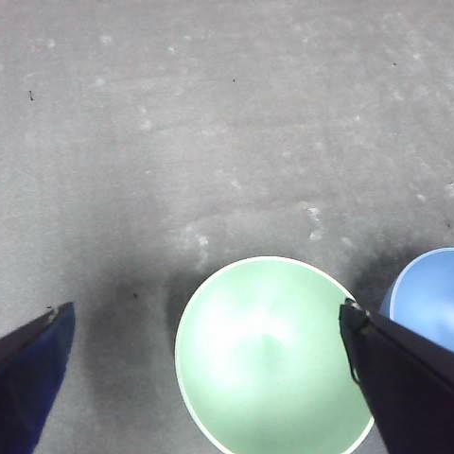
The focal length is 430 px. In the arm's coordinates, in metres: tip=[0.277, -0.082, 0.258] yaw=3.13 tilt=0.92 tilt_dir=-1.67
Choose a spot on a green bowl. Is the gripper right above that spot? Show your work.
Green bowl: at (268, 359)
Where the gripper would land: (176, 426)
Offset right in the picture ~ 0.076 m
Offset up in the picture ~ 0.051 m
Picture right, in the arm's axes = (cos(yaw), sin(yaw)) = (cos(3.13), sin(3.13)) = (-1.000, 0.012)
Picture up, in the arm's axes = (-sin(yaw), cos(yaw)) = (-0.012, -1.000)
Move = offset right * picture right + offset up * picture up = 0.076 * (-1.000, 0.012) + 0.051 * (-0.012, -1.000) = (-0.077, -0.050) m
New position = tip + move = (0.277, -0.082) + (-0.077, -0.050) = (0.200, -0.132) m
Length of the move = sqrt((-0.077)**2 + (-0.050)**2) = 0.092 m
Lined up (within 0.02 m)? 0.092 >= 0.02, so no
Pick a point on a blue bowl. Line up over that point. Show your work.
Blue bowl: at (452, 303)
Where the gripper would land: (176, 426)
Offset right in the picture ~ 0.257 m
Offset up in the picture ~ 0.106 m
Picture right, in the arm's axes = (cos(yaw), sin(yaw)) = (cos(3.13), sin(3.13)) = (-1.000, 0.012)
Picture up, in the arm's axes = (-sin(yaw), cos(yaw)) = (-0.012, -1.000)
Move = offset right * picture right + offset up * picture up = 0.257 * (-1.000, 0.012) + 0.106 * (-0.012, -1.000) = (-0.258, -0.103) m
New position = tip + move = (0.277, -0.082) + (-0.258, -0.103) = (0.019, -0.185) m
Length of the move = sqrt((-0.258)**2 + (-0.103)**2) = 0.278 m
Lined up already (within 0.02 m)? 0.278 >= 0.02, so no
